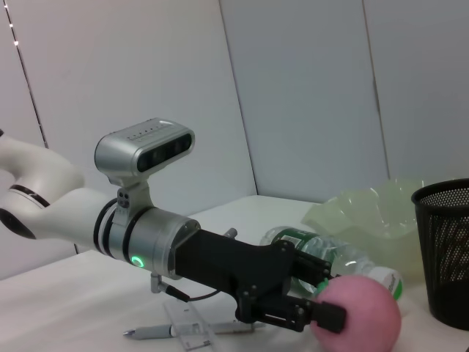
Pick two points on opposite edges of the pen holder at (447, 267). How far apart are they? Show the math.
True size ≈ 11.7 cm
Opposite edges: (440, 183), (440, 320)
Size in the image = 320 - 183 = 137 px
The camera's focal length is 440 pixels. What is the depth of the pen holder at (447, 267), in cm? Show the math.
Distance = focal length * true size / size in the image = 440 * 11.7 / 137 = 37.6 cm
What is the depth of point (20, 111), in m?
0.774
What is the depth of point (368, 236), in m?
0.453
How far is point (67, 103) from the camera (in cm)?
81.0
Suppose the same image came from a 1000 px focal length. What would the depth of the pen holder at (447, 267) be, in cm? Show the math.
Distance = focal length * true size / size in the image = 1000 * 11.7 / 137 = 85.4 cm
